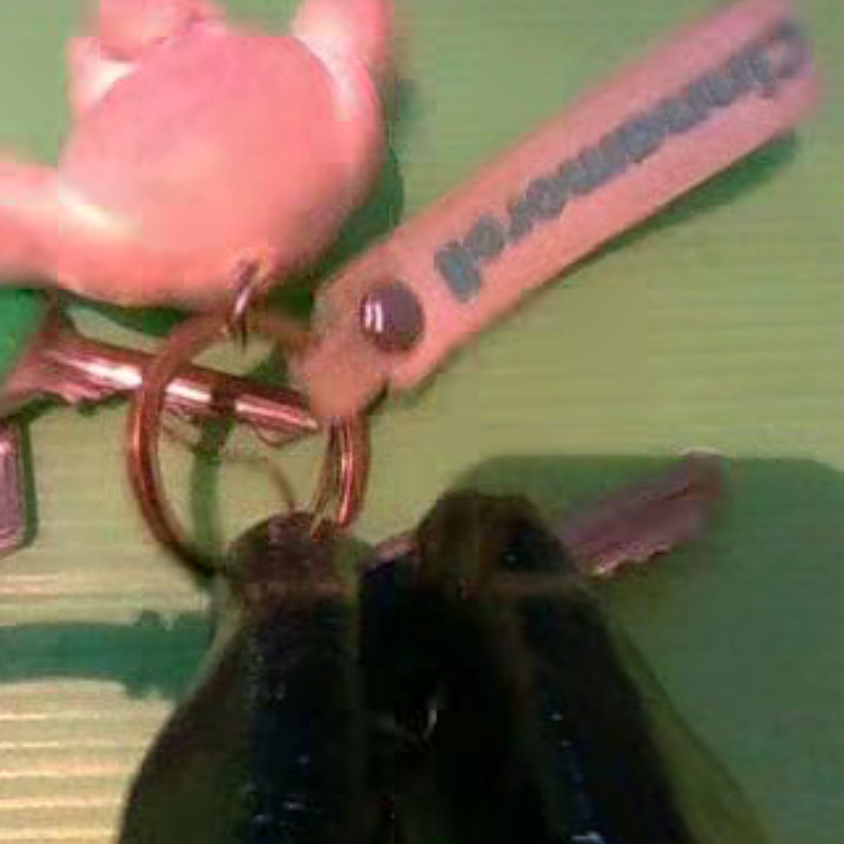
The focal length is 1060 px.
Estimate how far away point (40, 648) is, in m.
0.111
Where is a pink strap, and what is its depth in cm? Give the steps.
Pixel: (726, 85)
Edges: (296, 378), (806, 29)
Size in the image = sqrt((806 - 296)**2 + (378 - 29)**2) = 618 px
Real size ~ 6.9 cm
Depth = focal length * real size / size in the image = 1060 * 6.9 / 618 = 11.8 cm
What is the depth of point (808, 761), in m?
0.108
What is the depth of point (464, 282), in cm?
11.3
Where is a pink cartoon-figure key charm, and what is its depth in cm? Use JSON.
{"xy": [219, 156], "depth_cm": 10.6}
